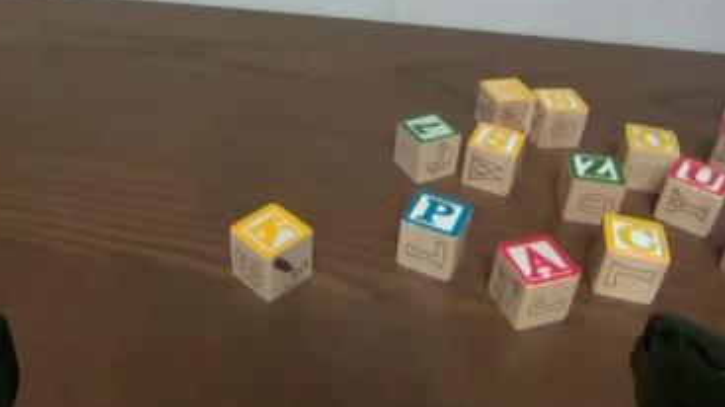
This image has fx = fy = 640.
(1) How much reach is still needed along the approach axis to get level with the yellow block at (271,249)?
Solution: 17.5 centimetres.
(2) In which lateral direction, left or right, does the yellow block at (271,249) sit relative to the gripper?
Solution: Left.
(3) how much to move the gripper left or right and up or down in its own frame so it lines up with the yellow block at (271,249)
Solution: Left by 2.3 centimetres / down by 11.5 centimetres.
